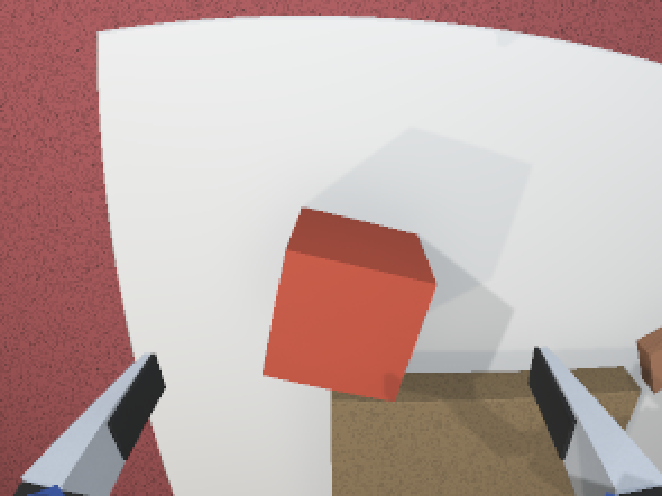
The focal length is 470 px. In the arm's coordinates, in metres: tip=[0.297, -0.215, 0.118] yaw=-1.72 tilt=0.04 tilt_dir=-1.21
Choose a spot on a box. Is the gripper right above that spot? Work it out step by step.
Box: at (456, 445)
Spot straight below the gripper: (347, 215)
Offset right in the picture ≈ 0.061 m
Offset up in the picture ≈ -0.141 m
Picture right, in the arm's axes = (cos(yaw), sin(yaw)) = (cos(-1.72), sin(-1.72)) = (-0.149, -0.989)
Picture up, in the arm's axes = (-sin(yaw), cos(yaw)) = (0.989, -0.149)
Move = offset right * picture right + offset up * picture up = 0.061 * (-0.149, -0.989) + (-0.141) * (0.989, -0.149) = (-0.149, -0.039) m
New position = tip + move = (0.297, -0.215) + (-0.149, -0.039) = (0.148, -0.254) m
Distance to move = sqrt((-0.149)^2 + (-0.039)^2) = 0.154 m
Lined up (within 0.02 m)? 0.154 >= 0.02, so no
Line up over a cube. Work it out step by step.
Cube: at (348, 306)
Spot straight below the gripper: (347, 215)
Offset right in the picture ≈ 0.000 m
Offset up in the picture ≈ -0.021 m
Picture right, in the arm's axes = (cos(yaw), sin(yaw)) = (cos(-1.72), sin(-1.72)) = (-0.149, -0.989)
Picture up, in the arm's axes = (-sin(yaw), cos(yaw)) = (0.989, -0.149)
Move = offset right * picture right + offset up * picture up = 0.000 * (-0.149, -0.989) + (-0.021) * (0.989, -0.149) = (-0.021, 0.003) m
New position = tip + move = (0.297, -0.215) + (-0.021, 0.003) = (0.276, -0.212) m
Distance to move = sqrt((-0.021)^2 + 0.003^2) = 0.021 m
Lined up before the move (within 0.02 m)? 0.021 >= 0.02, so no
